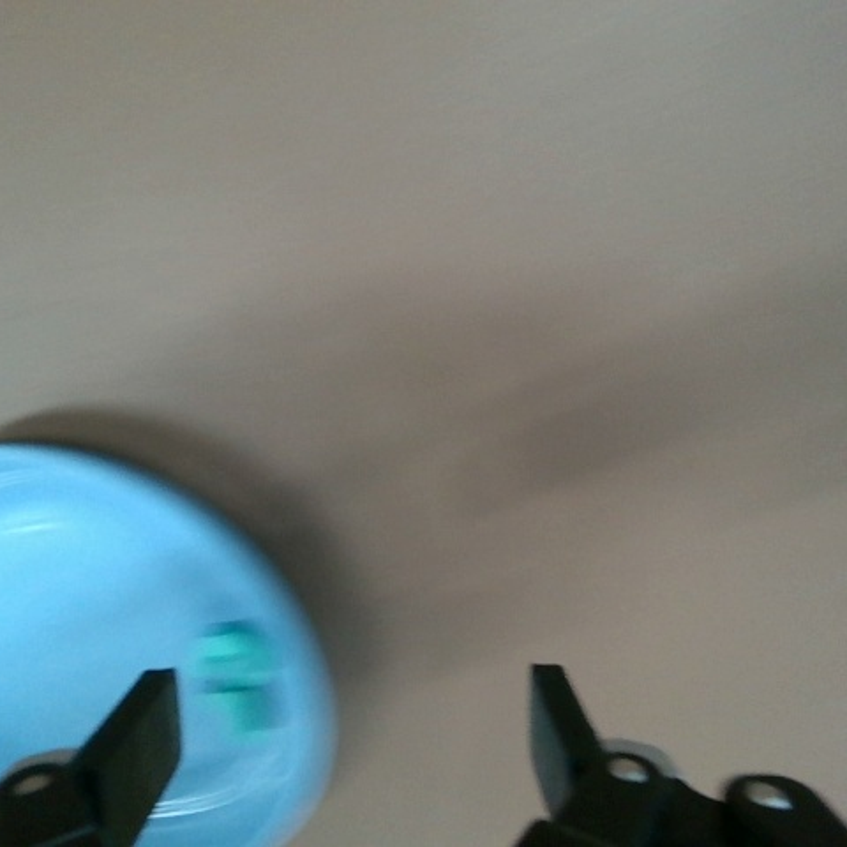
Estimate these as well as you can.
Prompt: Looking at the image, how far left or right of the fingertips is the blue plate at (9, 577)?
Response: left: 14.0 cm

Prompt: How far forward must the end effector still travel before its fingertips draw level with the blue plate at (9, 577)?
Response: approximately 9.6 cm

